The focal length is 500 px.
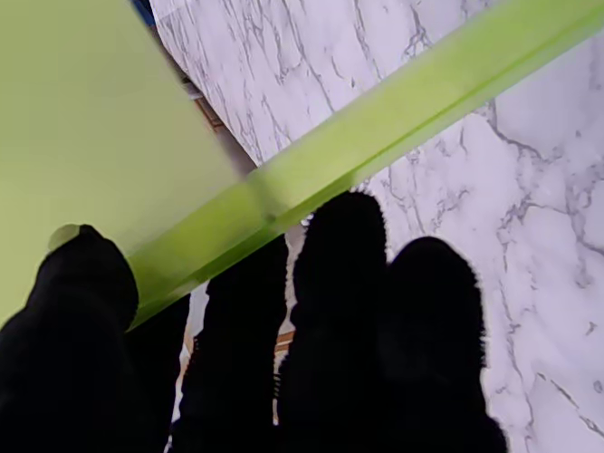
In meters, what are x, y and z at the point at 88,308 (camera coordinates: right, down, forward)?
(-0.035, 0.013, 0.077)

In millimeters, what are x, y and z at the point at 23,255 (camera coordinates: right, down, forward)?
(-84, 8, 136)

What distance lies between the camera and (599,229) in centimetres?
23.1

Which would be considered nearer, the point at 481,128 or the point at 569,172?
the point at 569,172

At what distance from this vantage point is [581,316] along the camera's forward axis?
25.7cm

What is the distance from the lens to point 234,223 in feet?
0.39

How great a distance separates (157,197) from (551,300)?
0.21 m

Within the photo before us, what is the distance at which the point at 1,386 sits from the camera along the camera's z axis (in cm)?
6.1

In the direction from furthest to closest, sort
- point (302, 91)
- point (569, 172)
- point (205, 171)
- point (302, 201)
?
point (302, 91)
point (569, 172)
point (205, 171)
point (302, 201)

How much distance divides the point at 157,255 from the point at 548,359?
246mm

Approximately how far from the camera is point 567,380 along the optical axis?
0.28 meters

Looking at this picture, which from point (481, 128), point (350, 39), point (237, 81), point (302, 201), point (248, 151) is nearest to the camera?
point (302, 201)

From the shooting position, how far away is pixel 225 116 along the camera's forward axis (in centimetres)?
70.5

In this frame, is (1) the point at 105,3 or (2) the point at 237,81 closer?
(1) the point at 105,3

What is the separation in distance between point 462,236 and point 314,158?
0.717ft

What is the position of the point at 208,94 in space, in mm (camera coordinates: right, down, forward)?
(-141, -193, 743)

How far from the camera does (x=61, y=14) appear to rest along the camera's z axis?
0.15 meters

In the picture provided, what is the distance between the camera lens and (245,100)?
593 mm

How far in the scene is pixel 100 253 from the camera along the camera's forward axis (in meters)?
0.10

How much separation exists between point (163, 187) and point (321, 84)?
0.933 ft

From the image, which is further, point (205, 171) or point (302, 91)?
point (302, 91)

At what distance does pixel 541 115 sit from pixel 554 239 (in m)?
0.06

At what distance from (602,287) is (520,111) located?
83mm
